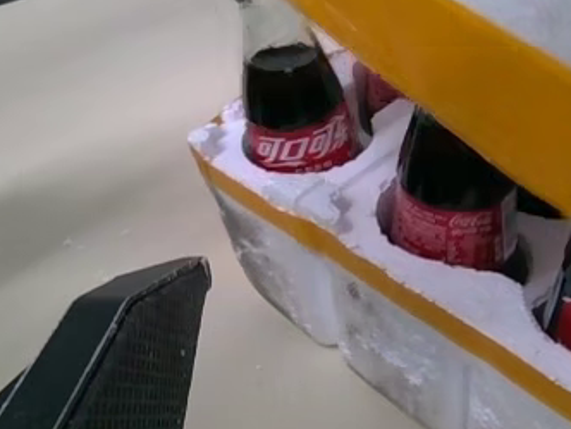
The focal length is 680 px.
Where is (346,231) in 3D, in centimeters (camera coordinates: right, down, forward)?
(2.6, 0.7, 27.7)

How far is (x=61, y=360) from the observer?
0.229 feet

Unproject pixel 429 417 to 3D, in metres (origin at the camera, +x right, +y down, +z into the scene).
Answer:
(0.066, 0.092, 0.301)

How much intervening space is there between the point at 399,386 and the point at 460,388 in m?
0.04

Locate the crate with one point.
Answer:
[491,376]

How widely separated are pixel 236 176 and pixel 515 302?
14.0 cm

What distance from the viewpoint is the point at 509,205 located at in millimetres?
260

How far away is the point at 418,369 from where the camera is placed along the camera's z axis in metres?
0.28

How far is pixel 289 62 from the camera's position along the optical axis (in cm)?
30.0

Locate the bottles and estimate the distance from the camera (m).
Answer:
(291, 102), 0.306 m

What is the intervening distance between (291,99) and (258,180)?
3.9 cm

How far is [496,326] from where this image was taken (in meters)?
0.23

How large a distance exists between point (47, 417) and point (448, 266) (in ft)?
0.70

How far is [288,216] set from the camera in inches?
11.63

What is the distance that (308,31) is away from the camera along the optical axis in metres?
0.30

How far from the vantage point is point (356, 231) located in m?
0.28
